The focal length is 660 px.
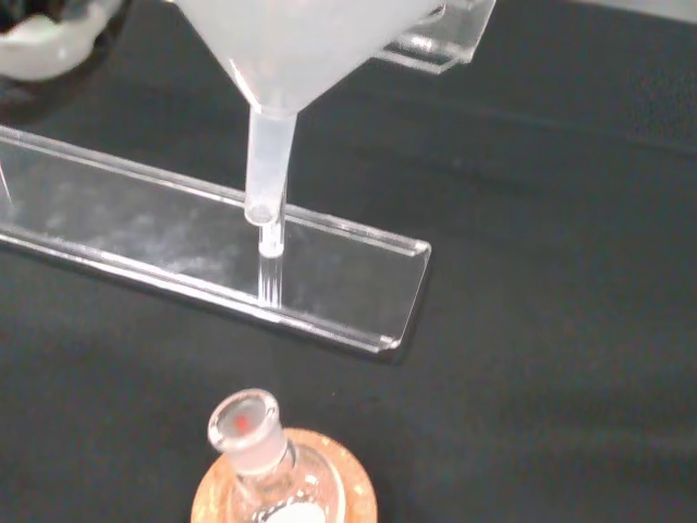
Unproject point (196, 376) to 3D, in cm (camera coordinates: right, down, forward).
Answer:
(-8.6, 6.3, 37.0)

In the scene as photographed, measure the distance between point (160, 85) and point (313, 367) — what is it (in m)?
0.337

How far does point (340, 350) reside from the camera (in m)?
0.394

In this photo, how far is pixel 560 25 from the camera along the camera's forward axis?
2.602ft

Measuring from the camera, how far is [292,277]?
43.1 centimetres

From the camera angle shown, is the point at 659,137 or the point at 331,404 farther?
the point at 659,137

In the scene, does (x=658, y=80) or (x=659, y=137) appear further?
(x=658, y=80)

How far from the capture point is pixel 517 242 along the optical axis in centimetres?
48.7

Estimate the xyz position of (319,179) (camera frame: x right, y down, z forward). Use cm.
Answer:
(-2.5, -6.5, 51.8)

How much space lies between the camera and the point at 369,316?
1.360 ft

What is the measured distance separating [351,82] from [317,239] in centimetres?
23.7

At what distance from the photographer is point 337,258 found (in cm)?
44.9

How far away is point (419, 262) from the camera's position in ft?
1.500

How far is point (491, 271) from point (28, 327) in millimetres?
293

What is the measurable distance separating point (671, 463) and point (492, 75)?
437 millimetres

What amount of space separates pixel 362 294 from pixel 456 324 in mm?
63

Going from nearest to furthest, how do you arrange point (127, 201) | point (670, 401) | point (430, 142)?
point (670, 401) < point (127, 201) < point (430, 142)

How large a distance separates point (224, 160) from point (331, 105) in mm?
131

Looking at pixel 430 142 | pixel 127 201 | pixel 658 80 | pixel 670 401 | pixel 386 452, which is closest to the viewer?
pixel 386 452

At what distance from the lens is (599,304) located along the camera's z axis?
0.448m

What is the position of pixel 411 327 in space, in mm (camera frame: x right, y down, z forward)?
(37, 40, 413)

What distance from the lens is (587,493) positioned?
1.127 feet

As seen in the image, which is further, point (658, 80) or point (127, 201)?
point (658, 80)
